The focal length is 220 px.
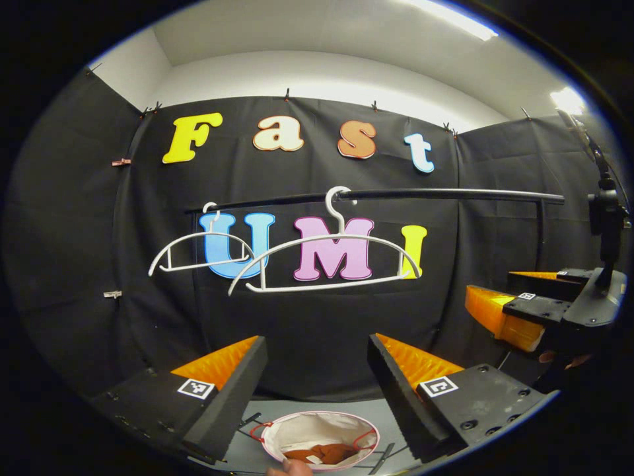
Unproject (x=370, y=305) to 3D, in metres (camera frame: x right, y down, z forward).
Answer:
(0.252, 0.358, 0.917)

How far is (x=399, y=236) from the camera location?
0.955 metres

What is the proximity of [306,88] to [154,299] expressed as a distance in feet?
4.938

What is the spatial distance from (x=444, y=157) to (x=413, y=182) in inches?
13.73

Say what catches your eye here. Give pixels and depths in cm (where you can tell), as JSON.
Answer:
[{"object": "long black clothes rail", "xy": [382, 195], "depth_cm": 33.1}, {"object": "white laundry hamper", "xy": [289, 430]}]

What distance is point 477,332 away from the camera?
2.565 feet

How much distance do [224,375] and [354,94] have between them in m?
1.399

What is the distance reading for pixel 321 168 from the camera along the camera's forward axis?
0.926 meters

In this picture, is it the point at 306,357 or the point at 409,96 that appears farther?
the point at 409,96

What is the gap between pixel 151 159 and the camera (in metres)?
0.752

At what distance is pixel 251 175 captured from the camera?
0.879m

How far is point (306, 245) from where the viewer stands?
0.891 meters

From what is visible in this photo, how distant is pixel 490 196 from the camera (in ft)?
0.801

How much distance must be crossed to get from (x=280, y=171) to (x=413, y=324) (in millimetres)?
1113

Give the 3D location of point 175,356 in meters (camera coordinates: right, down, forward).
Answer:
(-0.755, 0.713, 0.763)

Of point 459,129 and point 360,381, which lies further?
point 459,129

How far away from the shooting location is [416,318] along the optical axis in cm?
97.3
